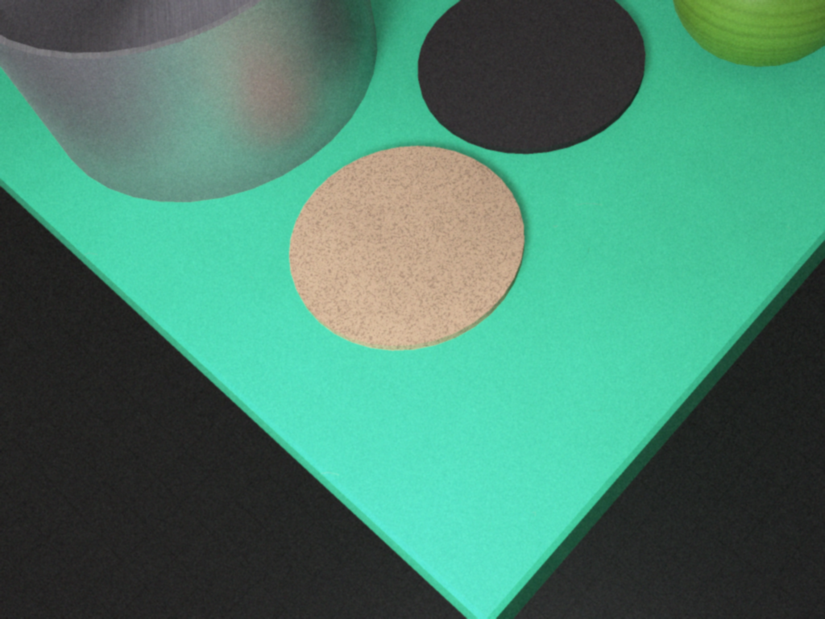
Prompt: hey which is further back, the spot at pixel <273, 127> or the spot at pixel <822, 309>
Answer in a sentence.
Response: Depth comparison of the spot at pixel <273, 127> and the spot at pixel <822, 309>: the farther is the spot at pixel <822, 309>.

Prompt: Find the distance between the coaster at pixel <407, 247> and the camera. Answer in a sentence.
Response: In this image, the depth of the coaster at pixel <407, 247> is roughly 41.5cm.

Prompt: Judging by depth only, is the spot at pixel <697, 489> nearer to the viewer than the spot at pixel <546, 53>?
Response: no

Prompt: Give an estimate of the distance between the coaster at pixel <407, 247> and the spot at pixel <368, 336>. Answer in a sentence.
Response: From the coaster at pixel <407, 247> to the spot at pixel <368, 336> it is 4.4cm.

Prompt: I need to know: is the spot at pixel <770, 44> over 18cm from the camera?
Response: yes

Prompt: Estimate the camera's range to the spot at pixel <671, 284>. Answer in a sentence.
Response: The z-distance from the camera to the spot at pixel <671, 284> is 39.4cm.

